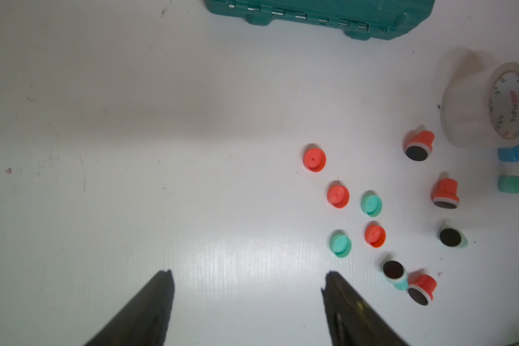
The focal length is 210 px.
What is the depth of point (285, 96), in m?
0.237
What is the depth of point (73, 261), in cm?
19.6
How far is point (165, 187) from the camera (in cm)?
21.2
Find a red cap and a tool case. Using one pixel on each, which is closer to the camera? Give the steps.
Red cap: pixel (314, 156), depth: about 24.6 cm
Tool case: pixel (378, 8), depth: about 20.4 cm
Compare the depths: 20.4 < 24.6
Closer to the camera: tool case
